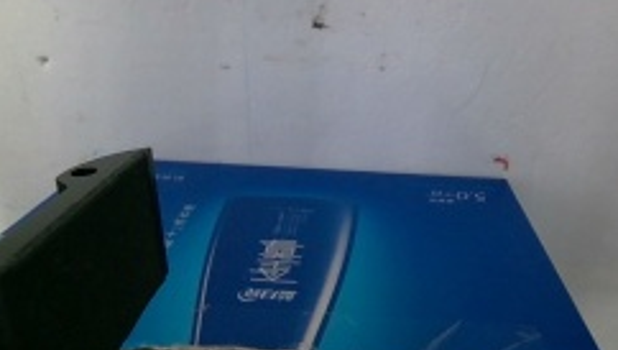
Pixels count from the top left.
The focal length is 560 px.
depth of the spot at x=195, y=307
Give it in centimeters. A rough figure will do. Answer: Somewhere near 21 cm.
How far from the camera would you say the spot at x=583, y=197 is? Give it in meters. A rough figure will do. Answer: I'd say 0.33 m.
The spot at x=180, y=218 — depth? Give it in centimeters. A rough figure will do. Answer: Looks like 28 cm.
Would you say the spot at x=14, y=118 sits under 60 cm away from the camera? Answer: yep
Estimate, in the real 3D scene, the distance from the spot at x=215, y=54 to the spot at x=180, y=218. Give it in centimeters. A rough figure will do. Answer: Around 10 cm.
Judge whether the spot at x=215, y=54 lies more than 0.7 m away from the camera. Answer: nope
